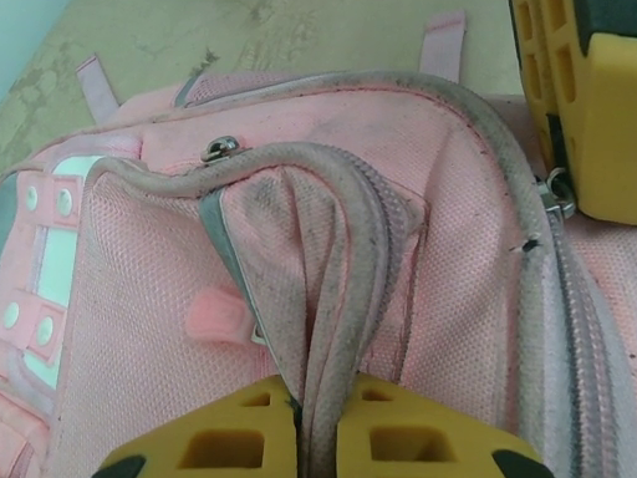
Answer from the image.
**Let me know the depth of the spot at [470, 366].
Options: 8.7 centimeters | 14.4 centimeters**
8.7 centimeters

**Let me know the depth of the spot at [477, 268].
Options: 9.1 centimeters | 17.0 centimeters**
9.1 centimeters

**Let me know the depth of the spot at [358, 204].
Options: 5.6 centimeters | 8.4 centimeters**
8.4 centimeters

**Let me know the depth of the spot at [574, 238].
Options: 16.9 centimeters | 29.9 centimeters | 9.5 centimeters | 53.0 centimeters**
9.5 centimeters

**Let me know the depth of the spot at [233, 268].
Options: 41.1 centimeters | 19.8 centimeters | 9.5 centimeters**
9.5 centimeters

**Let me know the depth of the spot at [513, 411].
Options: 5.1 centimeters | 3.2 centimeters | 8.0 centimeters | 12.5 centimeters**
8.0 centimeters

